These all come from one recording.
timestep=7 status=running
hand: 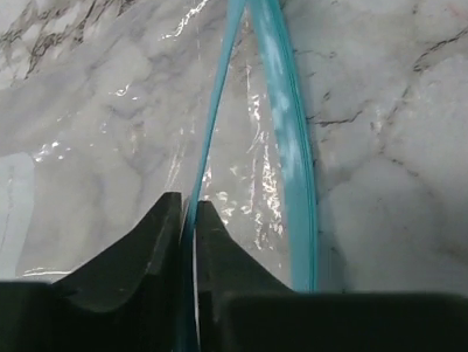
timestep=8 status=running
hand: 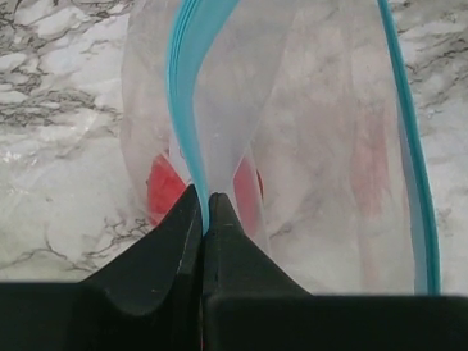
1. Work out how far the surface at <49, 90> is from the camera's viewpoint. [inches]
12.8 inches
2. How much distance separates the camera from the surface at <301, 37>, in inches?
14.0 inches
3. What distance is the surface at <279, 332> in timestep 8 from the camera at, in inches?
1.3 inches
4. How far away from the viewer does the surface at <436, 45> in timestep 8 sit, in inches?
13.6 inches
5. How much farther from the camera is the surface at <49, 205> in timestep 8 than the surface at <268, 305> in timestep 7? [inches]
11.8 inches
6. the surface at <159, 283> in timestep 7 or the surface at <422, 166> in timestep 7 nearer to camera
The surface at <159, 283> in timestep 7
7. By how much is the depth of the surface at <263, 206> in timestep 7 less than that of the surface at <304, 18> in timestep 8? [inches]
6.3 inches
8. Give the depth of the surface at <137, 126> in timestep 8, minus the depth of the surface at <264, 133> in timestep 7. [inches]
5.6 inches
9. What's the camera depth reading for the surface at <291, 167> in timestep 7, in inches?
7.0 inches
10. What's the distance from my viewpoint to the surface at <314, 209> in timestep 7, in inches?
7.0 inches
